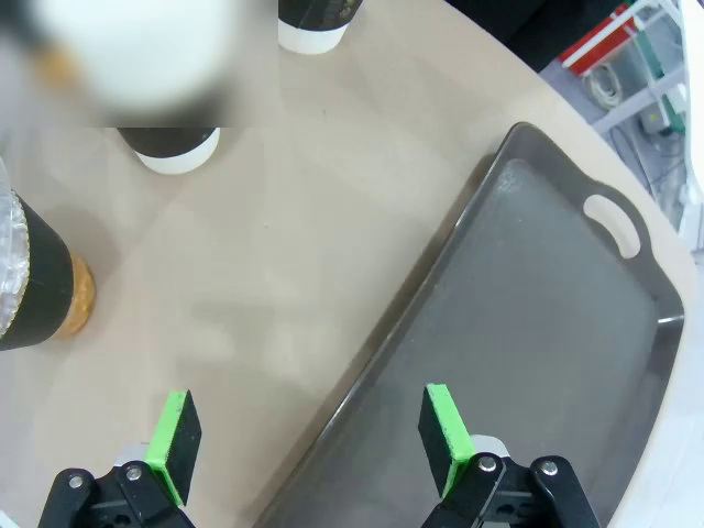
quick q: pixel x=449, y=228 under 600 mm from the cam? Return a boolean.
True
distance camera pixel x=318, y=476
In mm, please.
Approximately 232 mm
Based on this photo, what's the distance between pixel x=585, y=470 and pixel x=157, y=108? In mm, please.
Approximately 412 mm
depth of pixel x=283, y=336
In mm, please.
Approximately 244 mm
